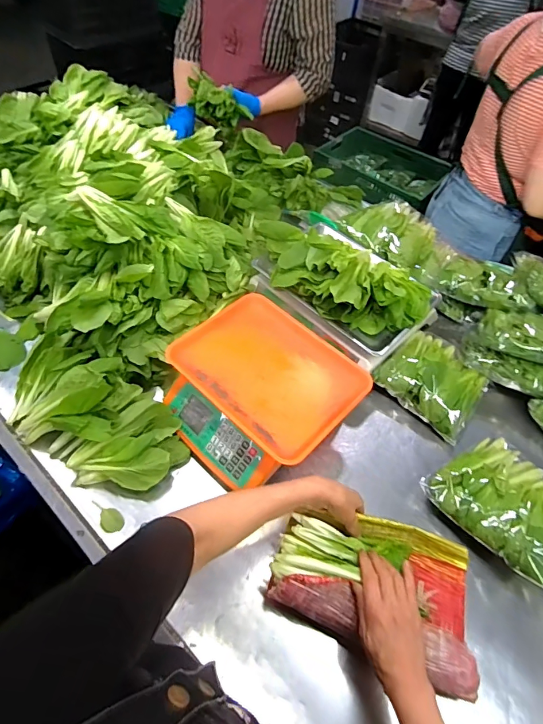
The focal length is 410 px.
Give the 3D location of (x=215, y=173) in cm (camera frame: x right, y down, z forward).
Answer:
(-12.1, -40.4, 87.5)

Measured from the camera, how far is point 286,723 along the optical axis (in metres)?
0.517

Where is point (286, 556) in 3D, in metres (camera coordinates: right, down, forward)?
(0.019, 0.267, 0.576)

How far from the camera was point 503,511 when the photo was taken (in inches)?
24.70

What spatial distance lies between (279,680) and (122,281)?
0.679 meters

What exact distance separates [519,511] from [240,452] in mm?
424

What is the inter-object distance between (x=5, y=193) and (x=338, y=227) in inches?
31.26

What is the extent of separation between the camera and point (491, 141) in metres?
1.069

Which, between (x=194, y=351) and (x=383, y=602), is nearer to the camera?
(x=383, y=602)

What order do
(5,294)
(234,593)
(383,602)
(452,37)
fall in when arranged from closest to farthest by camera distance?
(383,602) < (234,593) < (5,294) < (452,37)

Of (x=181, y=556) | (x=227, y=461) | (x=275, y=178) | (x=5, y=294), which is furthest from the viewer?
(x=275, y=178)

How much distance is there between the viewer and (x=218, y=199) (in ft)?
2.941

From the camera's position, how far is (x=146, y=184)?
0.874m

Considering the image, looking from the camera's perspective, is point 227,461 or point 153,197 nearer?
point 227,461

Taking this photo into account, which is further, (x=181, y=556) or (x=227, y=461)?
(x=227, y=461)

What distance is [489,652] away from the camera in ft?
1.908

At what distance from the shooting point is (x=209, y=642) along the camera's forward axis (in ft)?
1.850

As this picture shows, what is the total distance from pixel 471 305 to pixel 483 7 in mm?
1792

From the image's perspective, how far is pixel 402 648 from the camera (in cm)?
49.0

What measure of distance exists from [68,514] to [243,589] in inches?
11.04

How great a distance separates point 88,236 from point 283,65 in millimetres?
876

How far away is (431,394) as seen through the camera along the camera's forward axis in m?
0.772

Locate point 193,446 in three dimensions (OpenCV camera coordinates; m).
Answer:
(-0.133, 0.144, 0.703)
